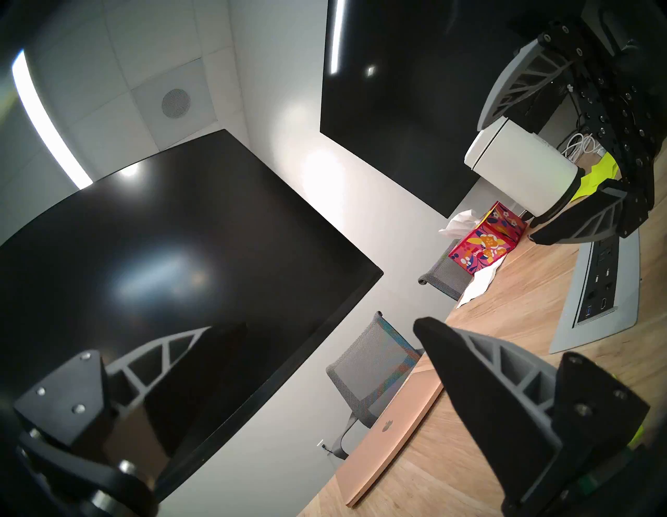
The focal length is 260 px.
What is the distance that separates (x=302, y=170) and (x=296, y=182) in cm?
20.5

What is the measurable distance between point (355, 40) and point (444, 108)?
0.520 m

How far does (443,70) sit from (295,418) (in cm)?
257.2

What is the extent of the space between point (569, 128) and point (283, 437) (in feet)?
9.020

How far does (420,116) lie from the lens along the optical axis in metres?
1.079

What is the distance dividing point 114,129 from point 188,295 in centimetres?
206.9

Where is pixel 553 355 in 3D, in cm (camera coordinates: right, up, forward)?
(25.3, -11.2, 24.6)

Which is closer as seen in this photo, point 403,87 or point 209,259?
point 209,259

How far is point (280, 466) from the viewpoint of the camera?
190.0 cm

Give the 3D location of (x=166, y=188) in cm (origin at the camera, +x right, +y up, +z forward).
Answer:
(-22.4, 9.2, 31.9)

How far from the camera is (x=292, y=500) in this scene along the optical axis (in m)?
1.773

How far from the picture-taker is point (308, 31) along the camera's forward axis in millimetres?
1279

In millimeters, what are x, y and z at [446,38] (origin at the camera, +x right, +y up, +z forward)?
(424, 811, 791)

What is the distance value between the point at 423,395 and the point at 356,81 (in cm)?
133.8

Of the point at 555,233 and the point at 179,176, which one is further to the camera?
the point at 179,176

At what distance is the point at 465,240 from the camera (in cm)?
81.1

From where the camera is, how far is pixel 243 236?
0.317m

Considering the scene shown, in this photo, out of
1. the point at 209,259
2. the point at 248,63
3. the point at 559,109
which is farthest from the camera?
the point at 248,63

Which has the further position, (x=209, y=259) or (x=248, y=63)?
(x=248, y=63)

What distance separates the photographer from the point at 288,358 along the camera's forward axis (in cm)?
25.8

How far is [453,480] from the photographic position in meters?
0.229

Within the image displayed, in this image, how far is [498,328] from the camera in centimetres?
43.1

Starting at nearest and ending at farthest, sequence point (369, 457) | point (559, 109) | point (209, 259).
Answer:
point (209, 259), point (369, 457), point (559, 109)
